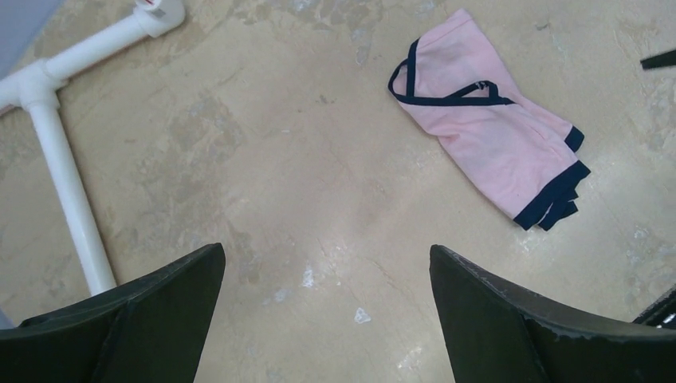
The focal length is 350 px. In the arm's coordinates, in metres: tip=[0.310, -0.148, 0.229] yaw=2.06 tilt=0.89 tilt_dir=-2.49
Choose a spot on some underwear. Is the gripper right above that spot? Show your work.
Underwear: pixel (510, 144)
Going straight down, the gripper lands at: (373, 224)
Error right in the picture ≈ 0.130 m
Error up in the picture ≈ 0.079 m
Picture right, in the arm's axes = (cos(yaw), sin(yaw)) = (cos(2.06), sin(2.06)) = (-0.470, 0.883)
Picture up, in the arm's axes = (-sin(yaw), cos(yaw)) = (-0.883, -0.470)
Move = error right * picture right + error up * picture up = 0.130 * (-0.470, 0.883) + 0.079 * (-0.883, -0.470) = (-0.131, 0.078) m
Target = tip + move = (0.310, -0.148) + (-0.131, 0.078) = (0.179, -0.070) m
Distance to move = sqrt((-0.131)^2 + 0.078^2) = 0.152 m
Lined up (within 0.02 m)? 0.152 >= 0.02, so no
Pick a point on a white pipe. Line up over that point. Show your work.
White pipe: pixel (43, 112)
Going straight down, the gripper lands at: (373, 224)
Error right in the picture ≈ -0.382 m
Error up in the picture ≈ 0.124 m
Picture right, in the arm's axes = (cos(yaw), sin(yaw)) = (cos(2.06), sin(2.06)) = (-0.470, 0.883)
Picture up, in the arm's axes = (-sin(yaw), cos(yaw)) = (-0.883, -0.470)
Move = error right * picture right + error up * picture up = -0.382 * (-0.470, 0.883) + 0.124 * (-0.883, -0.470) = (0.070, -0.396) m
Target = tip + move = (0.310, -0.148) + (0.070, -0.396) = (0.380, -0.544) m
Distance to move = sqrt(0.070^2 + (-0.396)^2) = 0.402 m
Already lined up (within 0.02 m)? 0.402 >= 0.02, so no
